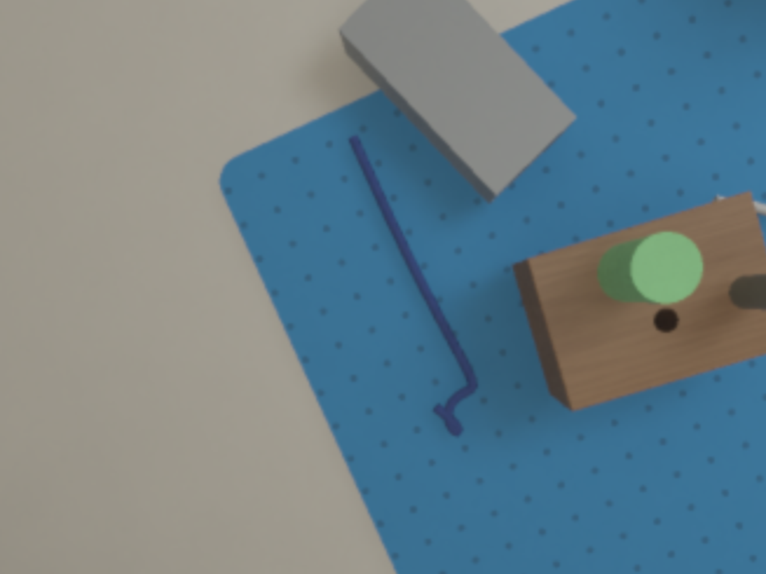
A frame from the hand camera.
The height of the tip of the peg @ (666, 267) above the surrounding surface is 4 centimetres.
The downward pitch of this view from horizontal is 86°.
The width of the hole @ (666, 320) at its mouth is 1 centimetre.
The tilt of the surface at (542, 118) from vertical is 90°.
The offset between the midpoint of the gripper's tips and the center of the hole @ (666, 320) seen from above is 11 centimetres.
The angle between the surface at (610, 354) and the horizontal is 0°.
